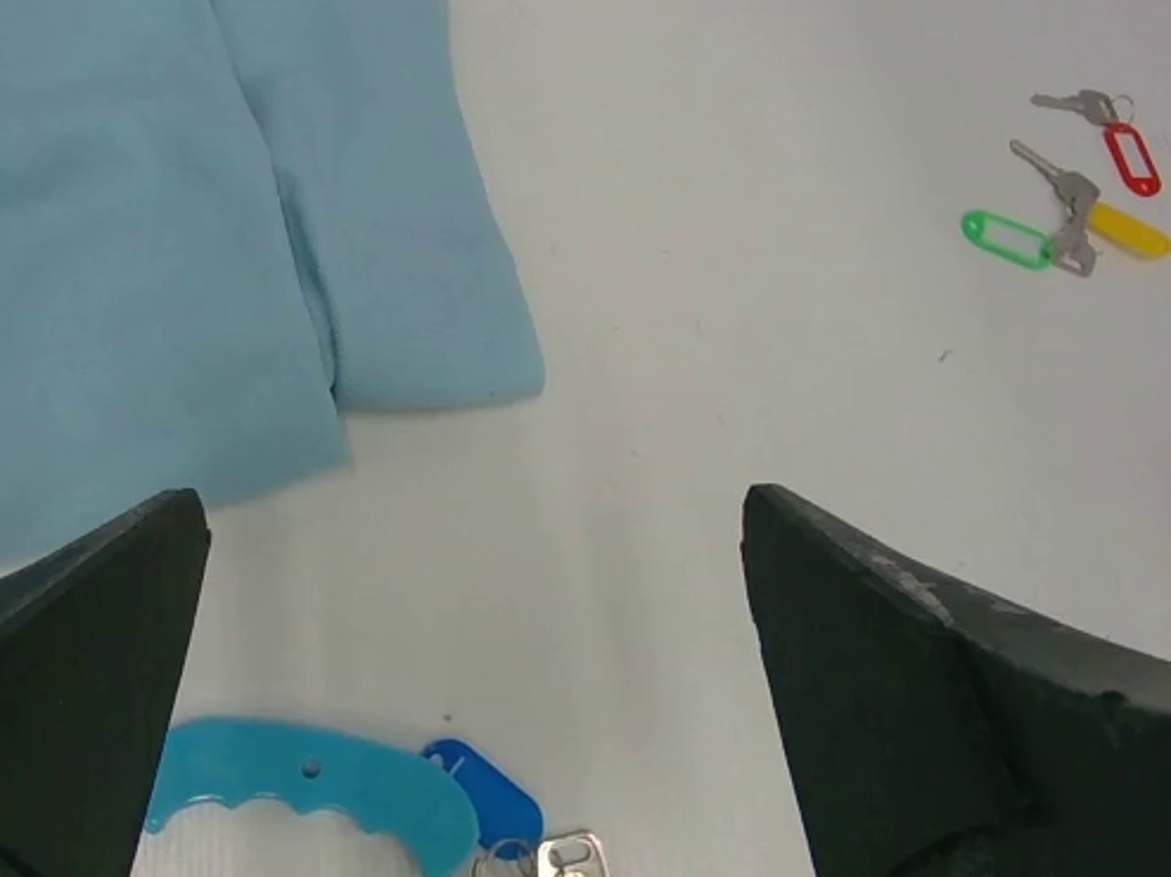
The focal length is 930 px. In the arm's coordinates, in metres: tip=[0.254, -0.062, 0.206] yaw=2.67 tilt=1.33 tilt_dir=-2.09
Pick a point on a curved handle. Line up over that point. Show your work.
Curved handle: at (306, 785)
Going straight down, the gripper lands at: (377, 680)
Offset right in the image ~ -0.022 m
Offset up in the image ~ -0.034 m
Image right, in the arm's axes = (cos(yaw), sin(yaw)) = (cos(2.67), sin(2.67)) = (-0.891, 0.454)
Image up, in the arm's axes = (-sin(yaw), cos(yaw)) = (-0.454, -0.891)
Move = offset right * image right + offset up * image up = -0.022 * (-0.891, 0.454) + (-0.034) * (-0.454, -0.891) = (0.035, 0.020) m
New position = tip + move = (0.254, -0.062) + (0.035, 0.020) = (0.289, -0.042) m
Length of the move = sqrt(0.035**2 + 0.020**2) = 0.040 m
Lined up before the move (within 0.02 m)? 0.040 >= 0.02, so no
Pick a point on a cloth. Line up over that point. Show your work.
Cloth: at (69, 200)
Going straight down, the gripper lands at: (377, 680)
Offset right in the image ~ -0.115 m
Offset up in the image ~ 0.148 m
Image right, in the arm's axes = (cos(yaw), sin(yaw)) = (cos(2.67), sin(2.67)) = (-0.891, 0.454)
Image up, in the arm's axes = (-sin(yaw), cos(yaw)) = (-0.454, -0.891)
Move = offset right * image right + offset up * image up = -0.115 * (-0.891, 0.454) + 0.148 * (-0.454, -0.891) = (0.035, -0.184) m
New position = tip + move = (0.254, -0.062) + (0.035, -0.184) = (0.289, -0.246) m
Length of the move = sqrt(0.035**2 + (-0.184)**2) = 0.187 m
Lined up before the move (within 0.02 m)? 0.187 >= 0.02, so no
